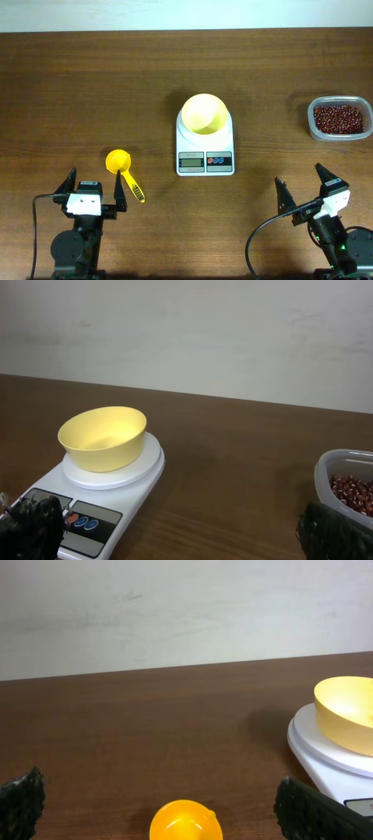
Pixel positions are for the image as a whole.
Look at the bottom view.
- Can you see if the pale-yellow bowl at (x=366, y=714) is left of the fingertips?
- Nope
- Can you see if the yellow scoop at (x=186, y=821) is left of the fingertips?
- Nope
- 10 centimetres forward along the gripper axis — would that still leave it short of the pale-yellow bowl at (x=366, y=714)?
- Yep
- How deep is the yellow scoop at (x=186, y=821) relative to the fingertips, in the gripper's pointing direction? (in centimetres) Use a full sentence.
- The forward distance from the fingertips along the tool axis to the yellow scoop at (x=186, y=821) is 9.4 centimetres.
